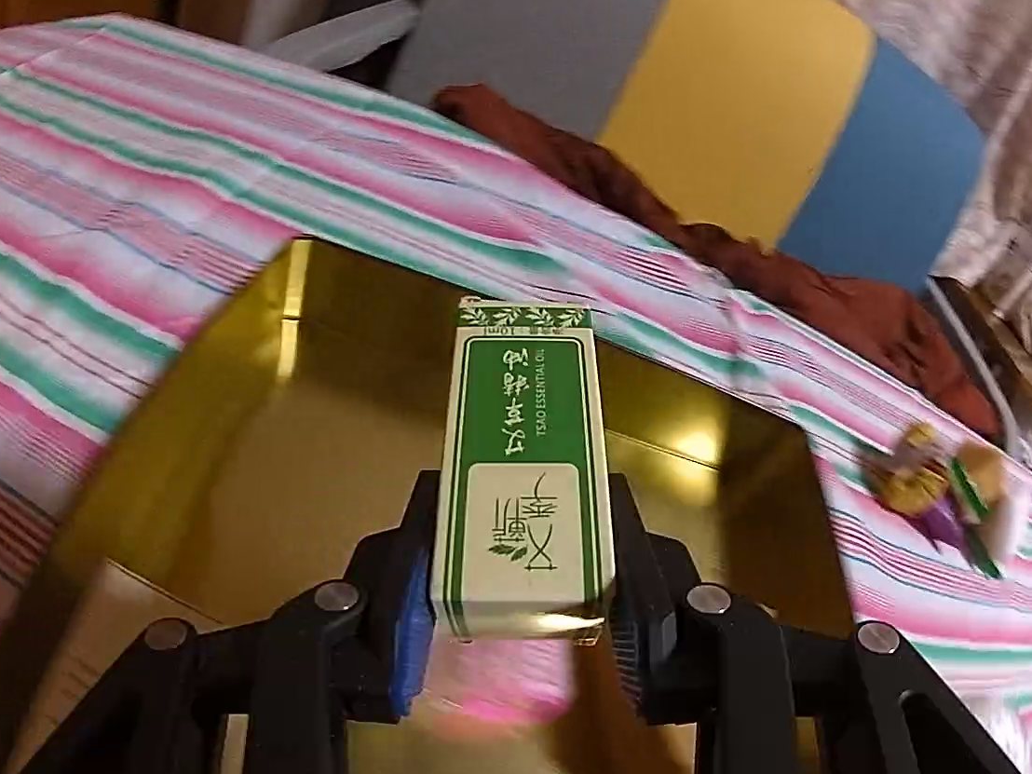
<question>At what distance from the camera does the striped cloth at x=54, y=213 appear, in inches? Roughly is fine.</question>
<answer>10 in.</answer>
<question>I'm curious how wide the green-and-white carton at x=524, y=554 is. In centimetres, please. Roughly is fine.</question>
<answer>That'd be about 3 cm.</answer>
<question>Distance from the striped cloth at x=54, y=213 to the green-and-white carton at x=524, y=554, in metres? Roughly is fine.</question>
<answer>Just about 0.34 m.</answer>
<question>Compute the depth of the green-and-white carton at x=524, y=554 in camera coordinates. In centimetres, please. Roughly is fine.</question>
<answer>About 9 cm from the camera.</answer>
